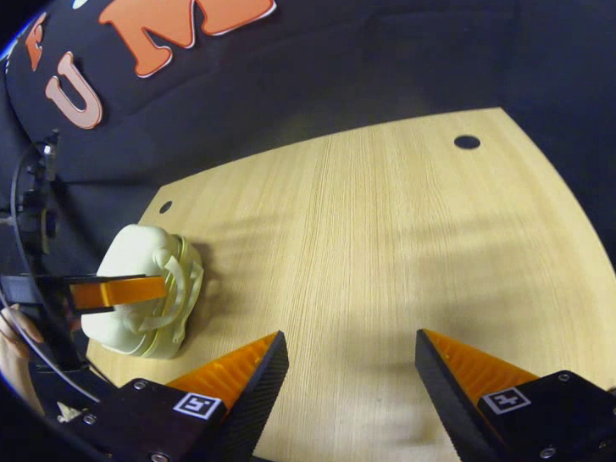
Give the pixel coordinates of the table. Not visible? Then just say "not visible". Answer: 392,266
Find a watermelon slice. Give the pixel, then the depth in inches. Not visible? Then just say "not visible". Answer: not visible
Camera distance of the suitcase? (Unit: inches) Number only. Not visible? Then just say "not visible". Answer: 13.3
